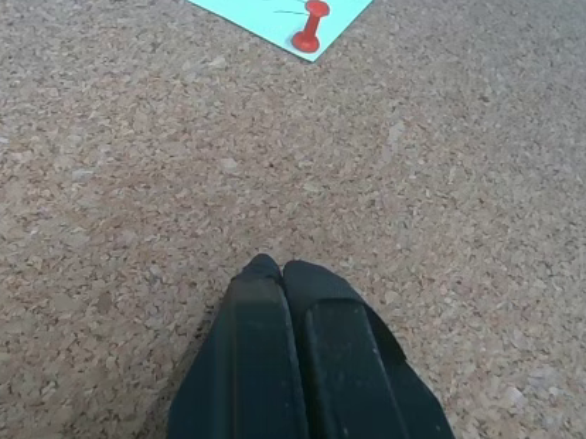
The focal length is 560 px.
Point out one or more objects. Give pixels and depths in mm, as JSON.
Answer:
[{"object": "red pushpin", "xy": [309, 27], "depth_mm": 155}]

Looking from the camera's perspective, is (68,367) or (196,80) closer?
(68,367)

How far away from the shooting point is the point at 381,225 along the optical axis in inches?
4.90

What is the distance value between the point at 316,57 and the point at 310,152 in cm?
3.7

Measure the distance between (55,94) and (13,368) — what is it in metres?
0.067

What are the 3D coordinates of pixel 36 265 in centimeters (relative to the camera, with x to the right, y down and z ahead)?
(-4.7, 0.8, 9.7)

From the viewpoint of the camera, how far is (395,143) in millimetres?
143

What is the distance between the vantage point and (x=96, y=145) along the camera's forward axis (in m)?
0.118

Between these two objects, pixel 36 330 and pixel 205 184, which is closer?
pixel 36 330

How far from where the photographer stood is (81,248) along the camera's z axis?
102 mm

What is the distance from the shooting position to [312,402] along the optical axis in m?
0.063

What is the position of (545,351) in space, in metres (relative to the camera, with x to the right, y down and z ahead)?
(0.050, 0.027, 0.115)

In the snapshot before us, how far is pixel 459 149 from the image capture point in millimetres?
148

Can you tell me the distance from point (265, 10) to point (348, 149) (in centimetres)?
5.7

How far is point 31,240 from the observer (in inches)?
3.93

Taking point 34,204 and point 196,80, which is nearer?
point 34,204

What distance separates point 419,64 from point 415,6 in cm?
3.3

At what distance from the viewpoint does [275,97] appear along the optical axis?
0.468 ft
